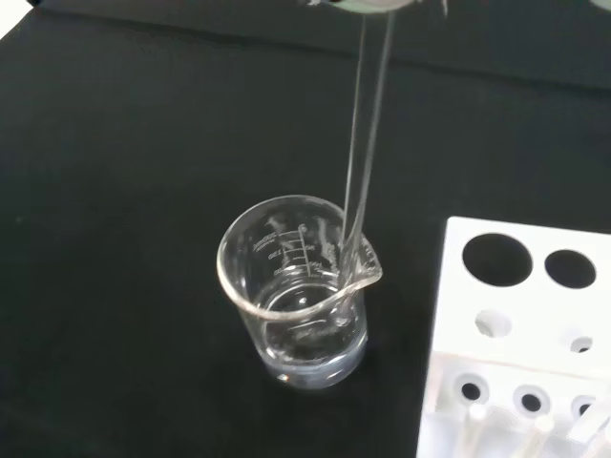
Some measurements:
Q1. Looking at this photo, what's the depth of the rod at (364, 172)?
1. 41.5 centimeters
2. 64.7 centimeters
A1. 1

Q2. Which one is farther, camera-wise: the surface at (213, 310) or the surface at (365, 136)?
1. the surface at (365, 136)
2. the surface at (213, 310)
A2. 1

Q3. Tell me the distance from the viewpoint to the surface at (15, 375).
1. 120.2 centimeters
2. 64.9 centimeters
3. 35.0 centimeters
4. 18.9 centimeters
A3. 3

Q4. Looking at this photo, is the surface at (352, 171) or the surface at (419, 327) farther from where the picture was taken?
1. the surface at (352, 171)
2. the surface at (419, 327)
A4. 1

Q5. From where this photo was taken, how far away is the surface at (147, 106)?
1. 32.0 centimeters
2. 48.0 centimeters
A5. 2

Q6. If I'm looking through this camera, how far away is the surface at (143, 427)?
1. 104.1 centimeters
2. 18.0 centimeters
3. 32.3 centimeters
4. 58.0 centimeters
A6. 3

Q7. How much distance lies between the rod at (364, 172) and the surface at (15, 375), point to point?
1. 11.9 centimeters
2. 25.8 centimeters
A7. 2

